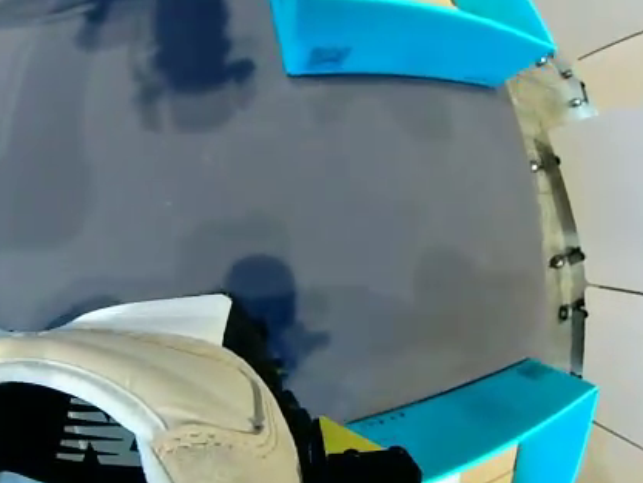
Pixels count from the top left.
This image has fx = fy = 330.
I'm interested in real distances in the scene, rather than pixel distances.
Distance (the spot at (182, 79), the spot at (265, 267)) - 0.24 m
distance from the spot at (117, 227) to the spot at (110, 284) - 0.06 m
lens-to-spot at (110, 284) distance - 0.29 m
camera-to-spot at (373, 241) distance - 0.35 m
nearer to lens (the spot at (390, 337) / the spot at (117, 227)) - the spot at (117, 227)
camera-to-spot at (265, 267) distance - 0.32 m
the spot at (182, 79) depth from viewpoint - 0.31 m
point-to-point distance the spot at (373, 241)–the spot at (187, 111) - 0.25 m
